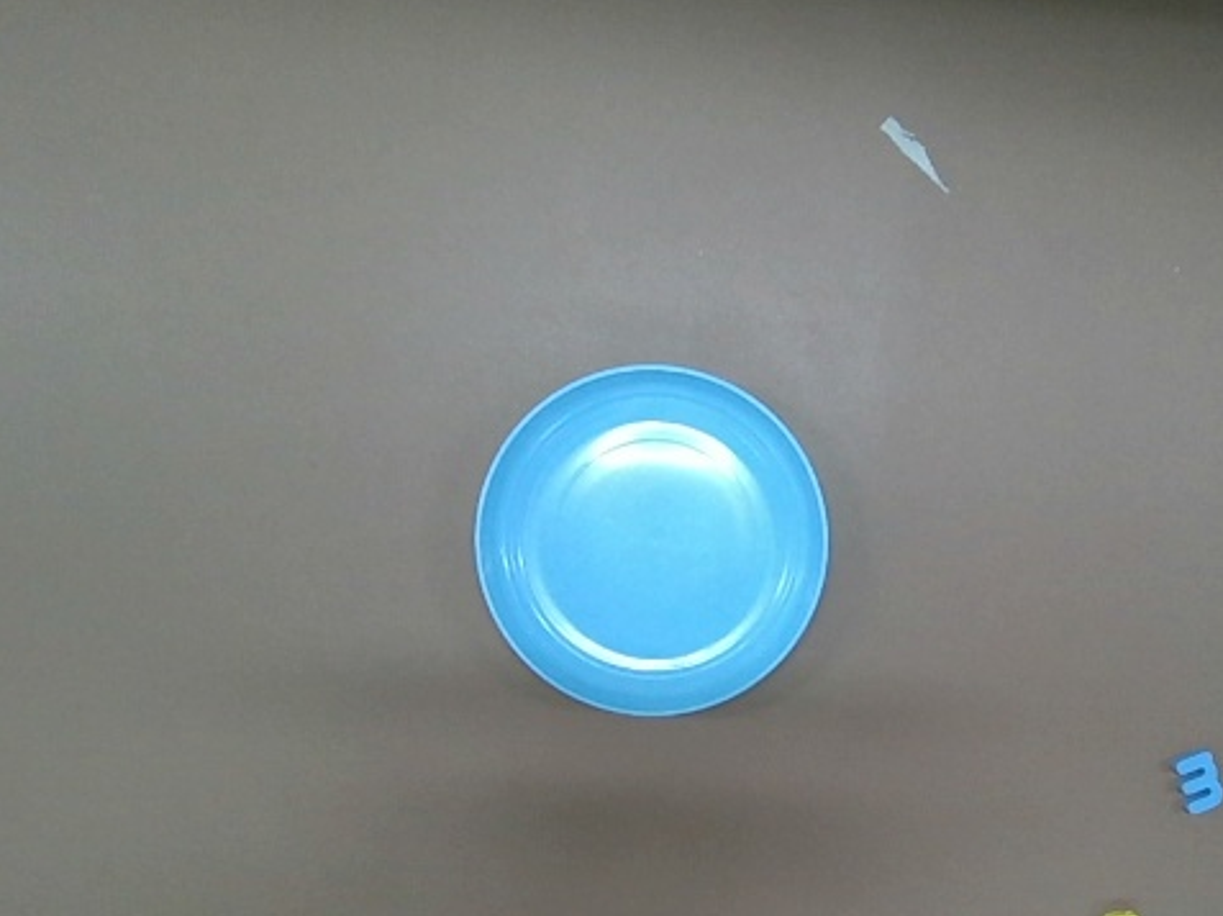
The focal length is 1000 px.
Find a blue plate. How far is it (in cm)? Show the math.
Location: (652, 514)
Opposite edges: (475, 540), (826, 540)
Size in the image = 826 − 475 = 351 px
Real size ≈ 19.7 cm
Depth = focal length × real size ÷ size in the image = 1000 × 19.7 ÷ 351 = 56.1 cm
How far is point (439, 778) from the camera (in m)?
0.588
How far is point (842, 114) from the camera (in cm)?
56.3
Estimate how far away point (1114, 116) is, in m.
0.572
